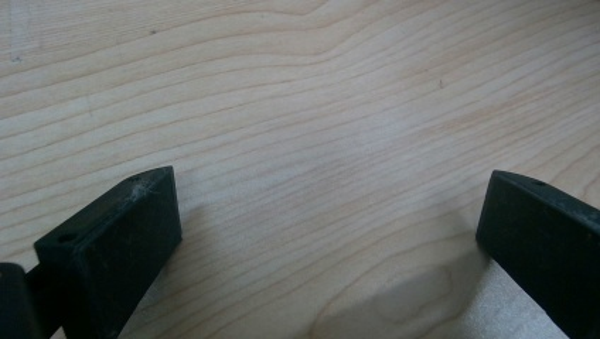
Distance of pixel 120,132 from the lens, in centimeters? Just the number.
11.3

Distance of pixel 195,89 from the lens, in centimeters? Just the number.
12.1

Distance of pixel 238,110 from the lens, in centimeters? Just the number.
11.7

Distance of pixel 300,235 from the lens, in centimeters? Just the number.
9.8

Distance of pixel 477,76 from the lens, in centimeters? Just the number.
12.4

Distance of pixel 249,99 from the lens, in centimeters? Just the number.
11.9

